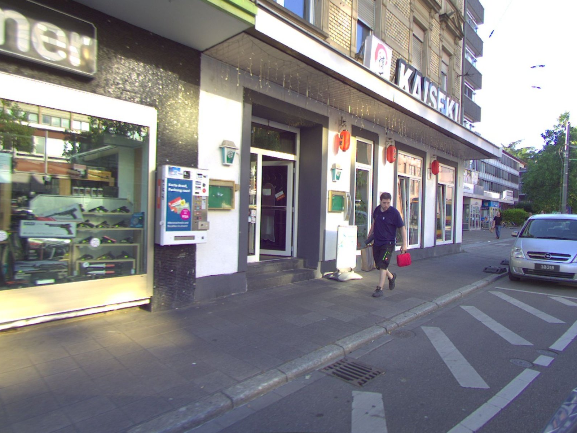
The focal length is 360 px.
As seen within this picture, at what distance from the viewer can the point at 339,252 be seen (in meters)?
7.53

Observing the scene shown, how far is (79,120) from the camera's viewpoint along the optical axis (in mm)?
5140

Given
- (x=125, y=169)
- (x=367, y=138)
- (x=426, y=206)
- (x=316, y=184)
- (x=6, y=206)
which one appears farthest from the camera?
(x=426, y=206)

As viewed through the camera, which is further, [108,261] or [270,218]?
[270,218]

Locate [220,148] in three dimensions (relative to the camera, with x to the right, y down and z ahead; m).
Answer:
(-1.09, -1.05, 5.77)

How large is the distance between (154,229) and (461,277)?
22.5 ft

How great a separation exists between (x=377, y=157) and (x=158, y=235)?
6187 millimetres

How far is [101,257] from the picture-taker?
195 inches

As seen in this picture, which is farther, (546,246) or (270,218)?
(270,218)

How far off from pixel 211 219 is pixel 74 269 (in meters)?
1.93

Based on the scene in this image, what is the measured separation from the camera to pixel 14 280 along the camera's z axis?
4.07 meters

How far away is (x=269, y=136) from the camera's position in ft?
29.0

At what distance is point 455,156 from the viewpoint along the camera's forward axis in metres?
13.3

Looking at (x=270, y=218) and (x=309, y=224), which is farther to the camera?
(x=270, y=218)

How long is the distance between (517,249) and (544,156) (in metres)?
47.8

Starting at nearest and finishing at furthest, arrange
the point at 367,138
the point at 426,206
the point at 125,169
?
1. the point at 125,169
2. the point at 367,138
3. the point at 426,206

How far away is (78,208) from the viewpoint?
15.6ft

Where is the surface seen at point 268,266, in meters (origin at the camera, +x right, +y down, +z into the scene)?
(-0.39, 0.93, 6.99)

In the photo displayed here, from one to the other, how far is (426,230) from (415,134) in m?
3.04

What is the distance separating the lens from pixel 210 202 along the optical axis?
18.4 ft

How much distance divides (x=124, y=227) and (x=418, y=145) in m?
9.04

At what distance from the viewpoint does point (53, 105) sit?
4.02m

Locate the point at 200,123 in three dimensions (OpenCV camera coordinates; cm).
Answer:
(-131, -133, 534)
